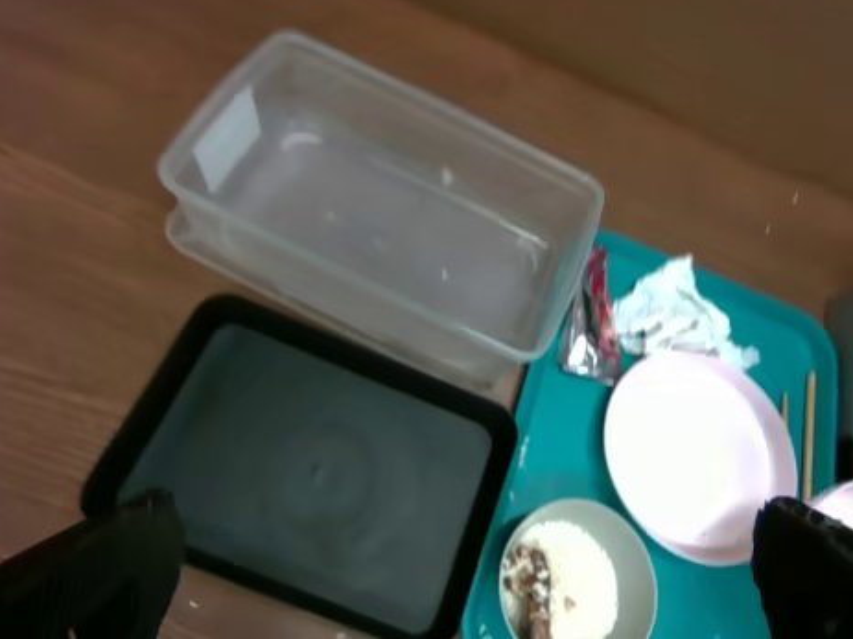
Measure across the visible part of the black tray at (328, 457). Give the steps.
Physical size: about 28.1 cm
Edge pixels: (141, 400), (481, 540)
Size in the image = sqrt((481 - 141)^2 + (540 - 400)^2) = 368 px
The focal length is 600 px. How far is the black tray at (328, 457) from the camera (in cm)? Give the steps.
Distance = focal length * physical size / size in the image = 600 * 28.1 / 368 = 45.8 cm
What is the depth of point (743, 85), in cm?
65.3
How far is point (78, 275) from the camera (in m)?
0.48
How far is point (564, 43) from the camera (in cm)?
68.2
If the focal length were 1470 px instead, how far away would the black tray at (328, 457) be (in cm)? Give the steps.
Distance = focal length * physical size / size in the image = 1470 * 28.1 / 368 = 112.2 cm
